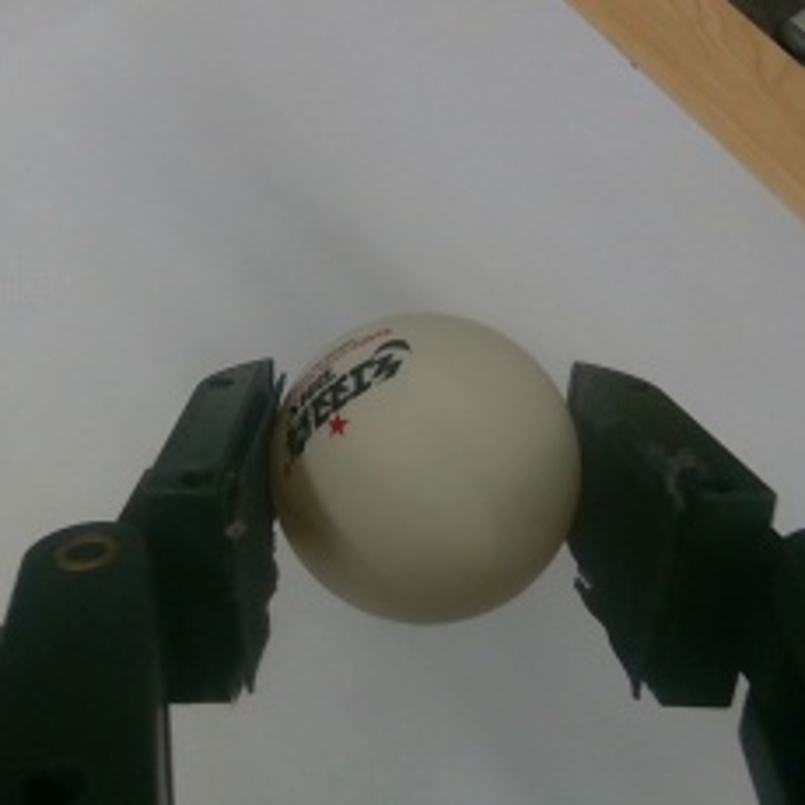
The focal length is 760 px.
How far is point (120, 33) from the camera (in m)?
0.31
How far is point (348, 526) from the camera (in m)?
0.09
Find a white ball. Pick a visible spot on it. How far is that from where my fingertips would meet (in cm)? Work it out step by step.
Where the fingertips would meet: at (405, 428), depth ≈ 11.2 cm
White ball: at (421, 467), depth ≈ 8.5 cm
Forward = object depth - fingertip depth = 8.5 - 11.2 = -2.7 cm
Right of the fingertips ≈ 0.0 cm
Down from the fingertips ≈ 0.3 cm
Straight-line distance = √(forward² + right² + down²) = √((-2.7)² + 0.0² + 0.3²) = 2.7 cm
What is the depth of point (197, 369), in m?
0.27
